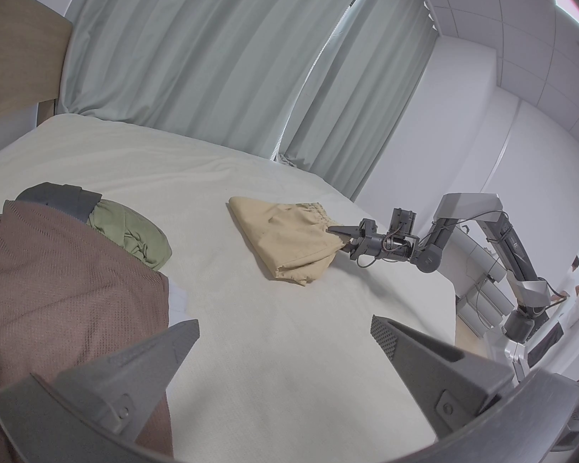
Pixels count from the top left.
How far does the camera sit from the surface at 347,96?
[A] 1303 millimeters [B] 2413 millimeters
[A]

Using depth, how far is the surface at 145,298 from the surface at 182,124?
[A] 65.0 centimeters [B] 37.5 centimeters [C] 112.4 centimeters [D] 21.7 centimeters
[C]

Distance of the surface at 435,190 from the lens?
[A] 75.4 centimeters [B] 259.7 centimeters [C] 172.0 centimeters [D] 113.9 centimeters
[C]

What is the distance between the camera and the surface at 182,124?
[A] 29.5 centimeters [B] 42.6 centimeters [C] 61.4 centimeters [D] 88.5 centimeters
[D]

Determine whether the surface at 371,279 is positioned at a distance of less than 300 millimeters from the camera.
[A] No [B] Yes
[A]

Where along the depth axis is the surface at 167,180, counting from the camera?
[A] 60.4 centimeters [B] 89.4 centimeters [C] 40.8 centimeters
[C]

